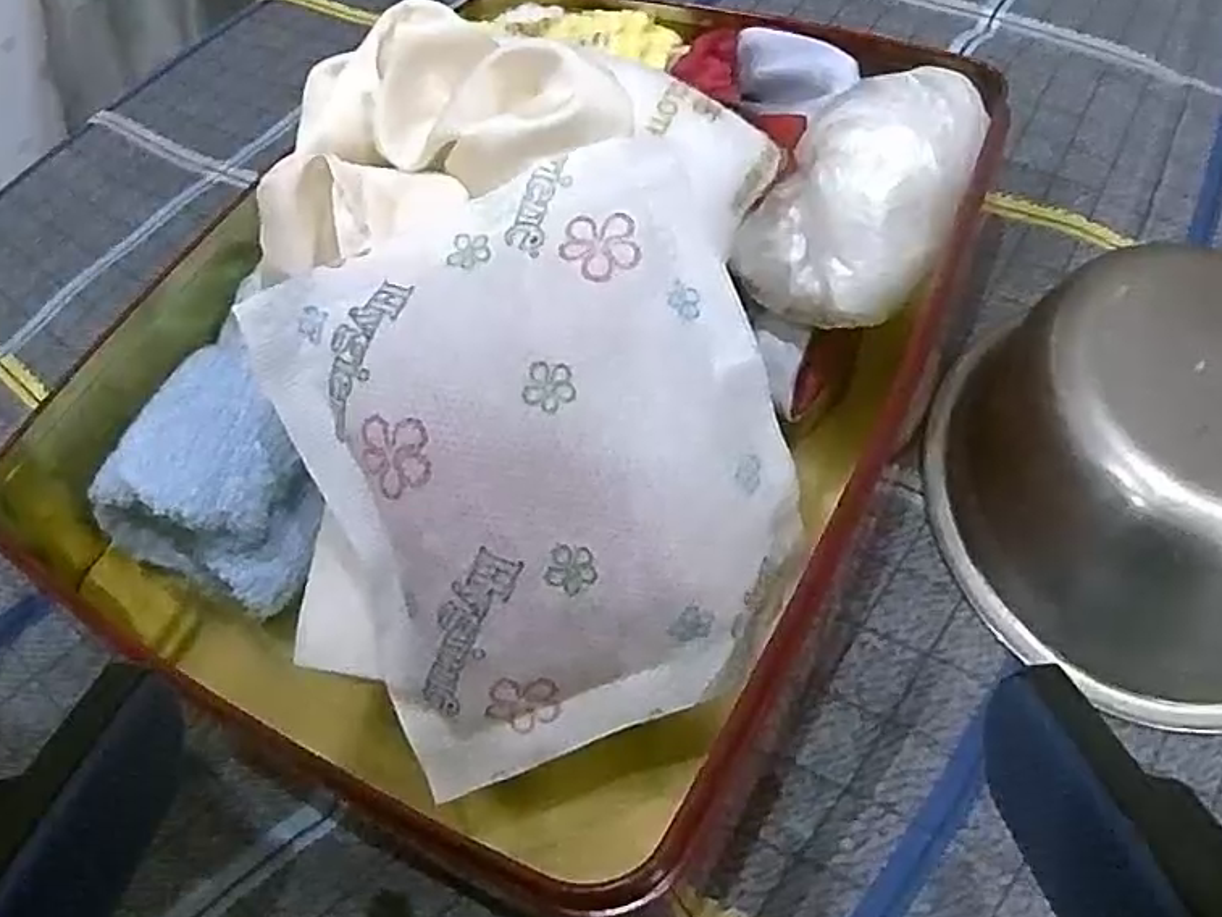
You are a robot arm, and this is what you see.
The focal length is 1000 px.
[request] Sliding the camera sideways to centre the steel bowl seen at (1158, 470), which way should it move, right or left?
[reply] right
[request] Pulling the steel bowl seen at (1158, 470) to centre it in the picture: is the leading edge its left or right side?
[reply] left
